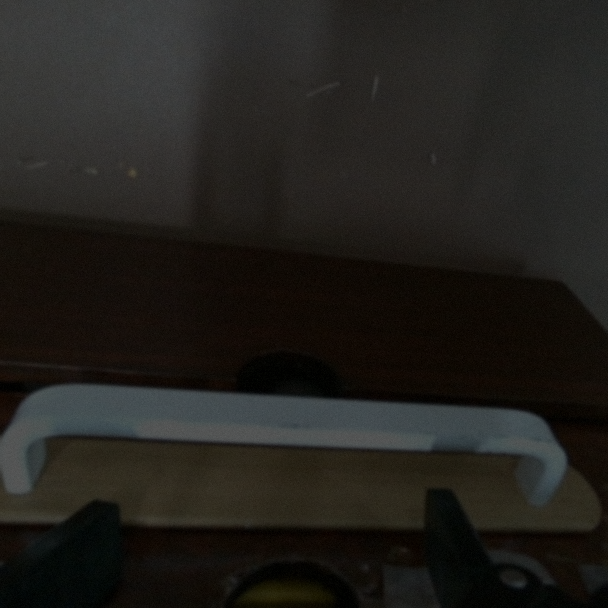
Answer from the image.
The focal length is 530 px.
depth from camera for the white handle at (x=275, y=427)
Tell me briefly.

Close to 0.143 meters.

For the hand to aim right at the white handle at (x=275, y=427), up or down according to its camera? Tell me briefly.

Should be up.

